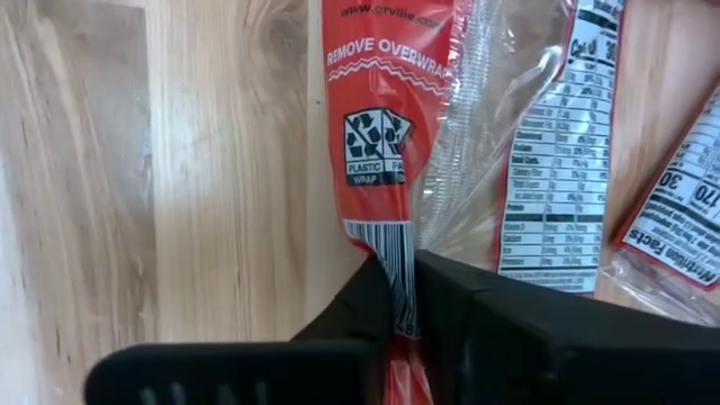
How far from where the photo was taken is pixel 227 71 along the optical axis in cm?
9.4

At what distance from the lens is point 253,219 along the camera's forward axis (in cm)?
10.0

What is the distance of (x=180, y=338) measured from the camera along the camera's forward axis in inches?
3.94

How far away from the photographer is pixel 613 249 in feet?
0.396

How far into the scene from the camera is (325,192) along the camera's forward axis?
0.338 ft

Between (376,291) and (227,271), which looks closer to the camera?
(376,291)

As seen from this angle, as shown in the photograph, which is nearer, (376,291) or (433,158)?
(376,291)

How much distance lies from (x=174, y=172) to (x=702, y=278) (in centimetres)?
16.9

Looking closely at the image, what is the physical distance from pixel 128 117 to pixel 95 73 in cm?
1.2

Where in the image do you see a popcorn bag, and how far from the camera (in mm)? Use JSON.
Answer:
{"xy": [387, 146], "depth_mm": 87}

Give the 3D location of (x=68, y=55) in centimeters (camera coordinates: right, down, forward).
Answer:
(-7.1, -3.6, 8.7)

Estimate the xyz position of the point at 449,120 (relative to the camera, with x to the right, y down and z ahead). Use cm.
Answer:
(2.4, -2.3, 10.0)

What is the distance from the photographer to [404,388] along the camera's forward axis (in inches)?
3.06

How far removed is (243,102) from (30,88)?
0.160 feet

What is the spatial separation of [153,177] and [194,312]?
0.125ft

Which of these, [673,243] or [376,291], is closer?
[376,291]

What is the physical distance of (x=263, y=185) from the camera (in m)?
0.099

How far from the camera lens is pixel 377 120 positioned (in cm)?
8.7
